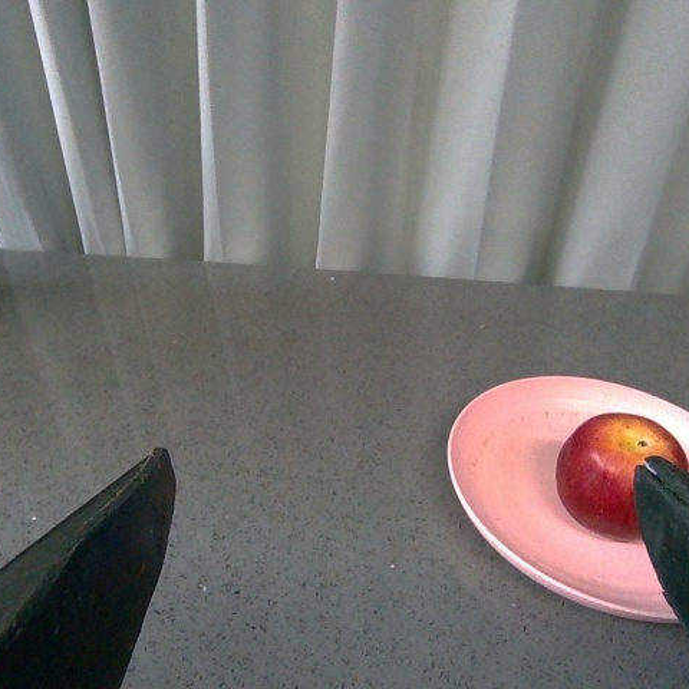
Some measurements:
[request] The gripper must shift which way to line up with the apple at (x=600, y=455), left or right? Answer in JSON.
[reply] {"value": "right"}
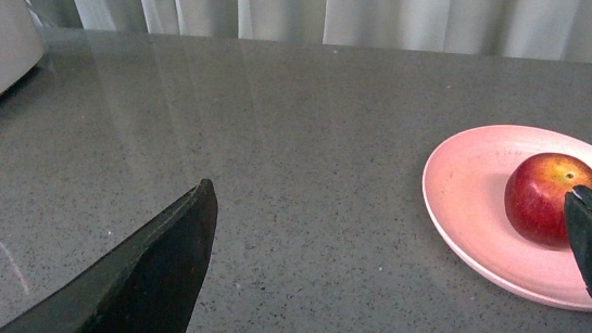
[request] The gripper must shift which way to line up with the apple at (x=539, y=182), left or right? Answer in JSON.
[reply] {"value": "right"}
